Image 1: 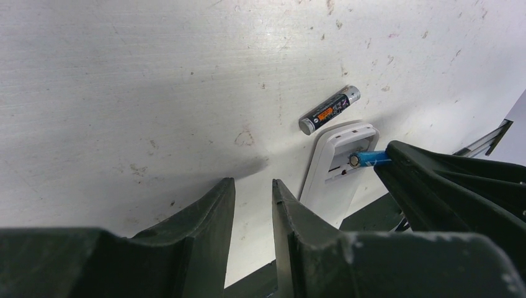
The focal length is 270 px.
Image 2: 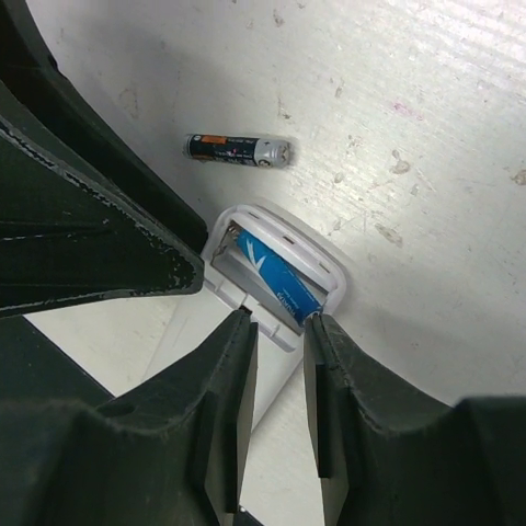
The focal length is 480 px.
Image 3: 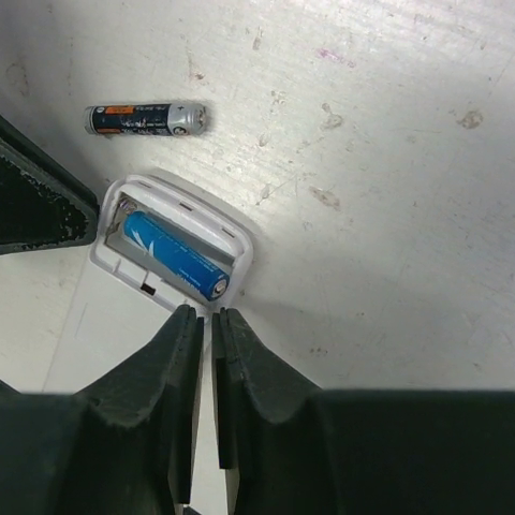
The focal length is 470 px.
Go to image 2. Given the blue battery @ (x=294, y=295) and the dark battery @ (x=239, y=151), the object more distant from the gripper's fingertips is the dark battery.
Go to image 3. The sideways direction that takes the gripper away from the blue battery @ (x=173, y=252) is right.
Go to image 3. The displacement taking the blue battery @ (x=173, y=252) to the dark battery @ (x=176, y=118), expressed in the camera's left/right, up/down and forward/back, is 0.1 cm right, 4.2 cm up and 0.6 cm back.
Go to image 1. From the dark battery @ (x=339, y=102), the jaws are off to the left as seen in the photo.
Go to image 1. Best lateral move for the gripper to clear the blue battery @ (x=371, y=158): left.
